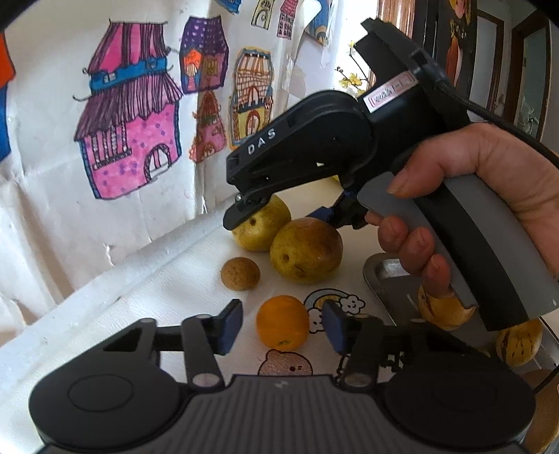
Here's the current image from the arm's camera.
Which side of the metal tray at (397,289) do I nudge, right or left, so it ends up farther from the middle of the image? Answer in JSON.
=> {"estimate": "left"}
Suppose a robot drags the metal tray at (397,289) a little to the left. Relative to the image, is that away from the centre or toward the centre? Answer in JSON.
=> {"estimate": "toward the centre"}
